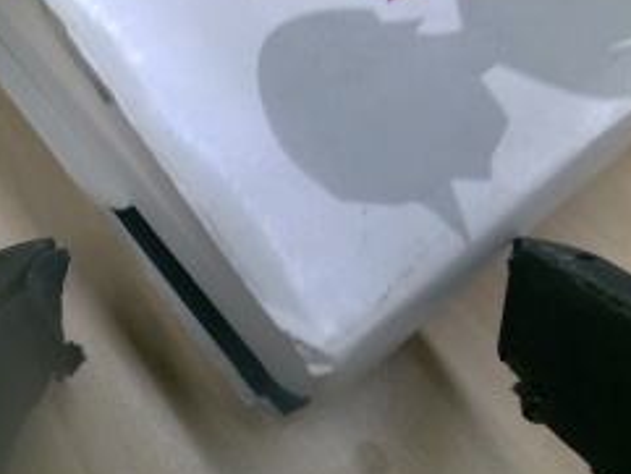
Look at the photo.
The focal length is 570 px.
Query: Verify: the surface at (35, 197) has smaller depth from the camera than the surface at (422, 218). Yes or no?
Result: No
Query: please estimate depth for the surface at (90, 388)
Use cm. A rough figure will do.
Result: 10 centimetres
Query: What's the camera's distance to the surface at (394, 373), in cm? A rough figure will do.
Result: 12 centimetres
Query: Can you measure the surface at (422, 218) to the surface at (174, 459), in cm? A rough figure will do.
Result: 6 centimetres
